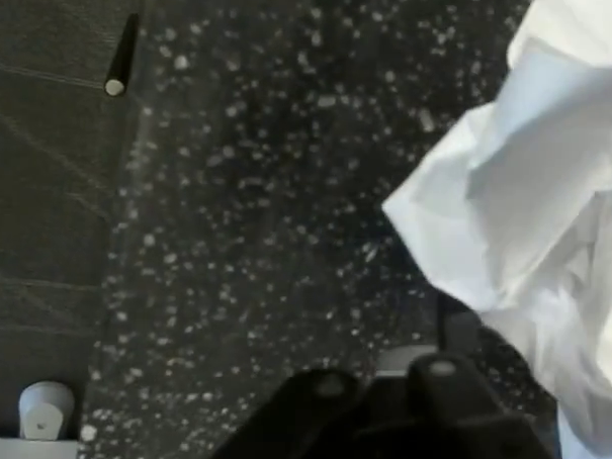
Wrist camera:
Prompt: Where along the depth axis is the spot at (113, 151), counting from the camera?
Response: Approximately 42.7 inches

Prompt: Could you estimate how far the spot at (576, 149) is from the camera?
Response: Approximately 5.9 inches

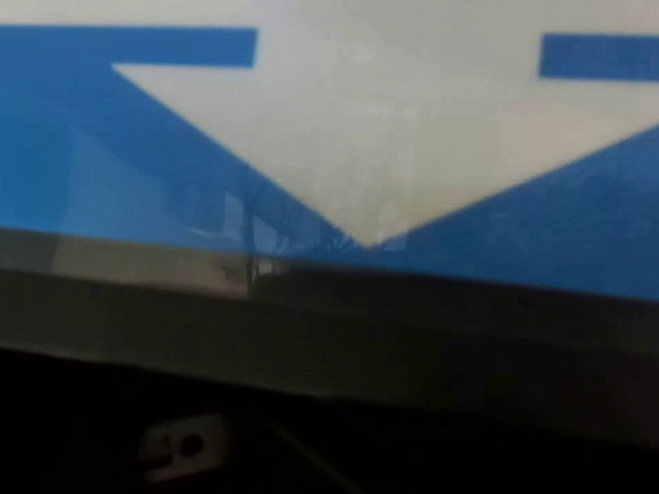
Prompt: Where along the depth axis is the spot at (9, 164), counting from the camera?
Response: Approximately 3.7 inches

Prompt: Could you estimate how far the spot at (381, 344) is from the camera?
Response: Approximately 3.2 inches

